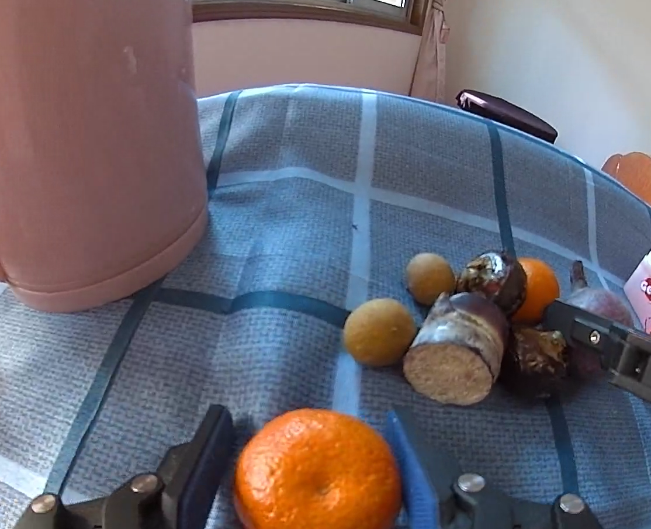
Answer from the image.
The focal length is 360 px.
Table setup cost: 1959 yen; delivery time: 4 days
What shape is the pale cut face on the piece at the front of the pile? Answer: It is roughly round.
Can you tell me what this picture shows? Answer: A gripper is around an orange citrus fruit on a checked blue-grey cloth, with a pile of other produce and a large pink container nearby.
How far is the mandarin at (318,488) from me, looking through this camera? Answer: roughly 75 millimetres
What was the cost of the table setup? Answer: 1959 yen
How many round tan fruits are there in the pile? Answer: Two
